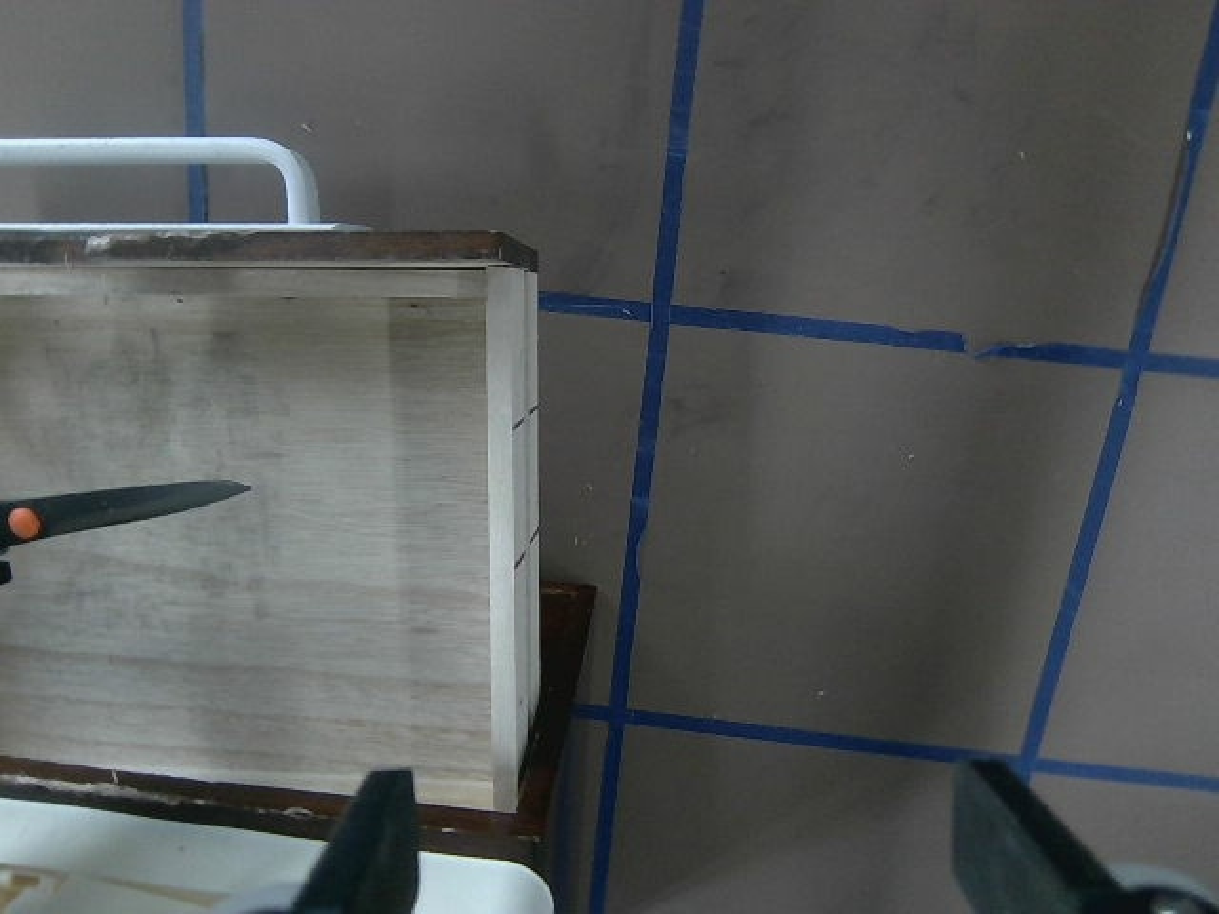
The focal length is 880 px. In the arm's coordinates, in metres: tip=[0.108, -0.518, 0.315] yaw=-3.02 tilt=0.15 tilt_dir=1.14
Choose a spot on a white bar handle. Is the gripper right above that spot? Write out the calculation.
White bar handle: at (99, 151)
Where the gripper would land: (687, 429)
Offset right in the picture ≈ -0.207 m
Offset up in the picture ≈ 0.133 m
Picture right, in the arm's axes = (cos(yaw), sin(yaw)) = (cos(-3.02), sin(-3.02)) = (-0.993, -0.121)
Picture up, in the arm's axes = (-sin(yaw), cos(yaw)) = (0.121, -0.993)
Move = offset right × picture right + offset up × picture up = -0.207 × (-0.993, -0.121) + 0.133 × (0.121, -0.993) = (0.222, -0.107) m
Target = tip + move = (0.108, -0.518) + (0.222, -0.107) = (0.330, -0.625) m
Length of the move = √(0.222² + (-0.107)²) = 0.246 m
Lined up (within 0.02 m)? 0.246 ≥ 0.02, so no
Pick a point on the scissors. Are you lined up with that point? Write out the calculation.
Scissors: at (52, 515)
Where the gripper would land: (687, 429)
Offset right in the picture ≈ -0.204 m
Offset up in the picture ≈ 0.016 m (as if seen from straight overhead; perspective puts the point's pixel below the landing spot)
Picture right, in the arm's axes = (cos(yaw), sin(yaw)) = (cos(-3.02), sin(-3.02)) = (-0.993, -0.121)
Picture up, in the arm's axes = (-sin(yaw), cos(yaw)) = (0.121, -0.993)
Move = offset right × picture right + offset up × picture up = -0.204 × (-0.993, -0.121) + 0.016 × (0.121, -0.993) = (0.205, 0.009) m
Target = tip + move = (0.108, -0.518) + (0.205, 0.009) = (0.313, -0.509) m
Length of the move = √(0.205² + 0.009²) = 0.205 m
Lined up (within 0.02 m)? 0.205 ≥ 0.02, so no
